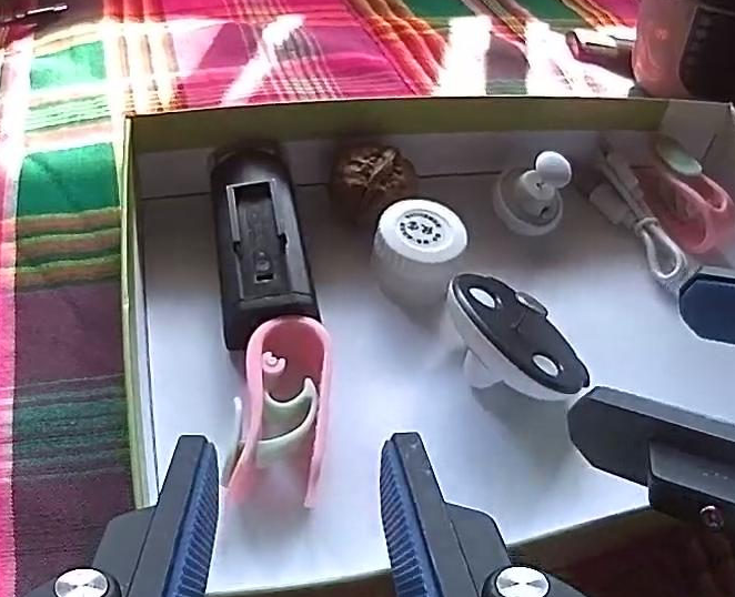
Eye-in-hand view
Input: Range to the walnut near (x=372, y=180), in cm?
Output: 20.6 cm
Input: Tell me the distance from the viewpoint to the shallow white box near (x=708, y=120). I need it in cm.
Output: 25.7 cm
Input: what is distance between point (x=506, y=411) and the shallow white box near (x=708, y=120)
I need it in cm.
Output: 16.5 cm
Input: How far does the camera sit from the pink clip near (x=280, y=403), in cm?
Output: 16.1 cm
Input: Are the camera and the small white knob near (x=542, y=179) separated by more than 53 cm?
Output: no
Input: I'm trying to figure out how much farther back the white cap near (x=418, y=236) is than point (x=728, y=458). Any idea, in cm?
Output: 9.1 cm
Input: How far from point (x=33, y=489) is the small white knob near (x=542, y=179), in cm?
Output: 17.4 cm
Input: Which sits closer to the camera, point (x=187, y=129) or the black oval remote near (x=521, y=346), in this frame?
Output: the black oval remote near (x=521, y=346)
